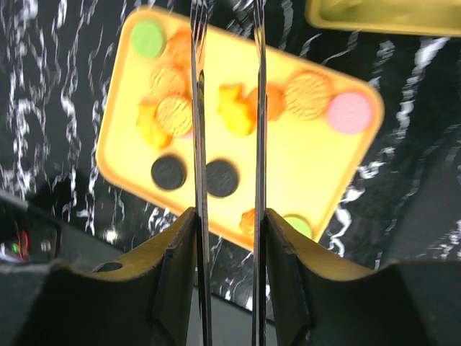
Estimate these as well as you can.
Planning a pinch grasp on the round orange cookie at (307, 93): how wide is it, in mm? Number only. 46
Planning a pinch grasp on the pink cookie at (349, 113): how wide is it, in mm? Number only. 43
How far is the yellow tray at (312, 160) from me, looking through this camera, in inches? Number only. 12.4
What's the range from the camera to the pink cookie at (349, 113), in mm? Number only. 287
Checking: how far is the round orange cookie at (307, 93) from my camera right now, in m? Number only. 0.290
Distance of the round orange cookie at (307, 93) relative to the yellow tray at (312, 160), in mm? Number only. 73
